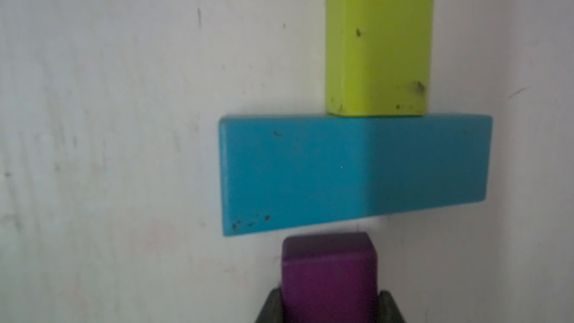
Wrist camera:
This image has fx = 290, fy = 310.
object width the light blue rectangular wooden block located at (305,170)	29mm
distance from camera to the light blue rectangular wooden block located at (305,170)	84mm
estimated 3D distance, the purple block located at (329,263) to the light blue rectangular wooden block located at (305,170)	26mm
